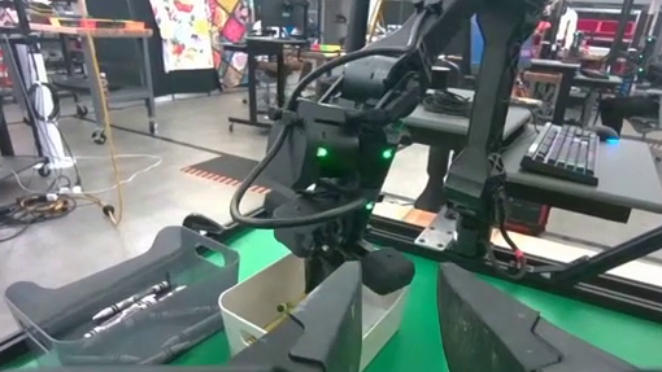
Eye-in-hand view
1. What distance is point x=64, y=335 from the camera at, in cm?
46 centimetres
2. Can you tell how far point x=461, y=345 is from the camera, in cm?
8 centimetres
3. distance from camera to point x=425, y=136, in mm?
957 millimetres
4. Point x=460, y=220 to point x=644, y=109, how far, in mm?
3789 millimetres
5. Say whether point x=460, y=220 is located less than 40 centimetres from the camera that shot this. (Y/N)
N
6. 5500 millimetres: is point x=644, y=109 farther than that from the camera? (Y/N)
N
